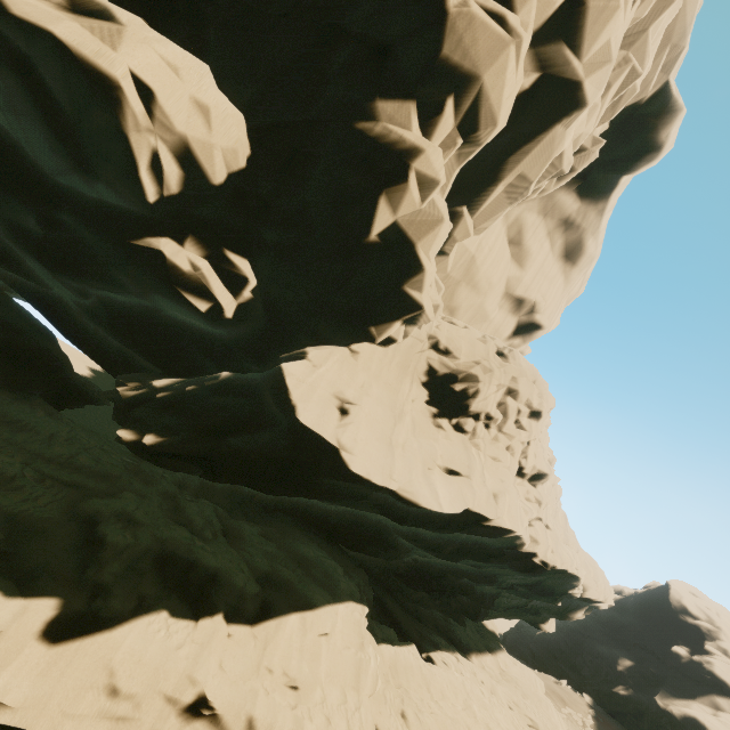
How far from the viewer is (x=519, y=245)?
23.8 meters

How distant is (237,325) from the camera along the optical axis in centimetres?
1236

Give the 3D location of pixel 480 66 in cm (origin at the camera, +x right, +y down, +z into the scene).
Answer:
(336, -866, 1060)

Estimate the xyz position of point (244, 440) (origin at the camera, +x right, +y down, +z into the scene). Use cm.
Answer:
(-301, 190, 913)

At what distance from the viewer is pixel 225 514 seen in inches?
596

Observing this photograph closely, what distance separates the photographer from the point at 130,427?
9.48m

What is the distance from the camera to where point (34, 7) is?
688cm

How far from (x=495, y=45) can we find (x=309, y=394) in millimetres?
11205

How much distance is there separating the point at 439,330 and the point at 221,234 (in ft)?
34.5

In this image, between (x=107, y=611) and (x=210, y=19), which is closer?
(x=107, y=611)

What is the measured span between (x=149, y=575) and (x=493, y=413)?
12.5 m

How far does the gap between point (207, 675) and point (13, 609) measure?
4119 mm

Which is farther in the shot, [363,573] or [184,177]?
[363,573]

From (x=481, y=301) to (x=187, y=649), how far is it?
2126cm

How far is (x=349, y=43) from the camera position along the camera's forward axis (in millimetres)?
9977

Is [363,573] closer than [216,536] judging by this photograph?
No

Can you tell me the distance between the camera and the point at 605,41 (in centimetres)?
1266

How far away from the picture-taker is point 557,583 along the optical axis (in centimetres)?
1830

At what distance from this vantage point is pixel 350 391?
35.5 feet

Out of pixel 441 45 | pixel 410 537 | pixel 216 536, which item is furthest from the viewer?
pixel 410 537

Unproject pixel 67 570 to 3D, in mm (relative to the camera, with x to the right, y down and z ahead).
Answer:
(-6792, 4706, 8344)

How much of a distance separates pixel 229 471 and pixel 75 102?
8.65 meters

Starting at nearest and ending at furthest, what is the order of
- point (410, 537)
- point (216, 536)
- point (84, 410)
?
1. point (216, 536)
2. point (410, 537)
3. point (84, 410)
